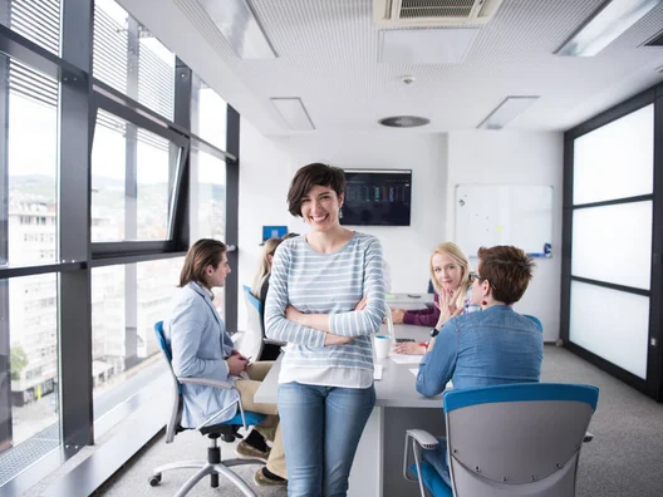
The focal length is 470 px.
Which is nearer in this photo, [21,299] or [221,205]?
[21,299]

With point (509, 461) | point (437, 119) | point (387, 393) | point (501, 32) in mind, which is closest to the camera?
point (509, 461)

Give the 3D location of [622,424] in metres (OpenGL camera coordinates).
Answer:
(2.13, -1.29, -3.53)

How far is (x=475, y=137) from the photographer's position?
586 cm

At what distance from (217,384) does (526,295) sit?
15.6ft

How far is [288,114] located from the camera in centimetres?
504

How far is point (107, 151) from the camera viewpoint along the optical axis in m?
3.34

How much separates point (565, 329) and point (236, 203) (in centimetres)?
437

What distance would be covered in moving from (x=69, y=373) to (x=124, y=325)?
99 cm

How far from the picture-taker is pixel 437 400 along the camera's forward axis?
1758mm

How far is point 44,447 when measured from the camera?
2.67 metres

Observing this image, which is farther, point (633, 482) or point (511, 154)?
point (511, 154)

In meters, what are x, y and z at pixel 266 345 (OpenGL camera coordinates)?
(-0.46, -0.69, -3.32)

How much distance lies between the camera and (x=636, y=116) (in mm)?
4453

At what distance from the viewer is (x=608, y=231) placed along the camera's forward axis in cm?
490

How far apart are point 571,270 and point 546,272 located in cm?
30

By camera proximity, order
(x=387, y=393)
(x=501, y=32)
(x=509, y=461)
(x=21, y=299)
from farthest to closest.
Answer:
(x=501, y=32), (x=21, y=299), (x=387, y=393), (x=509, y=461)

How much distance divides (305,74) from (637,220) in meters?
3.27

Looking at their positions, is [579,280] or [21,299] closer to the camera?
[21,299]

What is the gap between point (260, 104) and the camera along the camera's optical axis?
469cm

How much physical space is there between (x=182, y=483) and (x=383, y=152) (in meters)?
4.58

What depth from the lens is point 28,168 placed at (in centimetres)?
251

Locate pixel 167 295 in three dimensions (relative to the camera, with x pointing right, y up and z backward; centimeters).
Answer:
(-157, -45, -448)
